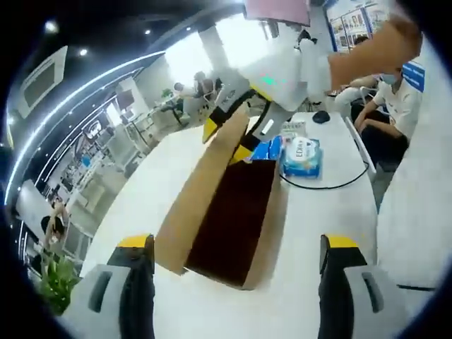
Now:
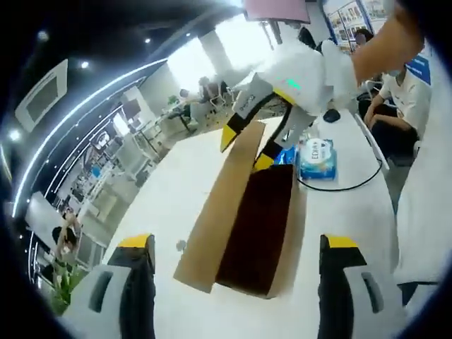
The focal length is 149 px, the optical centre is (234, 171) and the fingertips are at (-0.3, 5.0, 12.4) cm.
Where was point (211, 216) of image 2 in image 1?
[185, 203]
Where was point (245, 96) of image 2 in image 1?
[227, 91]
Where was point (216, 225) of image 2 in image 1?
[190, 213]
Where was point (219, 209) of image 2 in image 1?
[194, 197]
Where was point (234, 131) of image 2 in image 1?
[216, 123]
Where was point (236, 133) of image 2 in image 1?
[218, 125]
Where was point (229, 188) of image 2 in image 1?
[206, 178]
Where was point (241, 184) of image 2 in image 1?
[219, 174]
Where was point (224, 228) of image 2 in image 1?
[198, 215]
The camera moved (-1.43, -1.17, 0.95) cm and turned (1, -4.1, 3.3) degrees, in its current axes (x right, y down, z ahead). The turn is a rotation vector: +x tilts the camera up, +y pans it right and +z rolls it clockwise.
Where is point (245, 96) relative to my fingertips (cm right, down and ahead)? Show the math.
Same point in image 1: (227, 91)
Lens distortion: too large to triangulate
Depth ~ 17.3 cm
Right of the camera ~ 1.4 cm
Down from the camera ~ -9.6 cm
Offset = (right, down, depth) - fingertips = (1.4, -9.6, 17.3) - (-0.3, 5.0, 12.4) = (1.7, -14.6, 4.9) cm
Between the fingers? no
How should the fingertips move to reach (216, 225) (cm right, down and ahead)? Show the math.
Same point in image 1: (190, 213)
Lens distortion: small
Without the rotation = (190, 213) rotated by (-1, 4.1, -3.3) degrees = (204, 217)
Parallax in x = 204 - 216 = -12 px
Pixels from centre = 204 - 234 = -30 px
Depth = (focal length * move right - pixels from centre * move ahead) / parallax = (149 * (-1.43) - (-30) * 0.95) / (-12) = (-213.07 - (-28.5)) / (-12) = -184.57 / (-12) = 15.4 cm
Right of the camera ~ -1.9 cm
Down from the camera ~ 5.8 cm
Offset = (right, down, depth) - fingertips = (-1.9, 5.8, 15.4) - (-0.3, 5.0, 12.4) = (-1.6, 0.8, 3.0) cm
Between the fingers? no
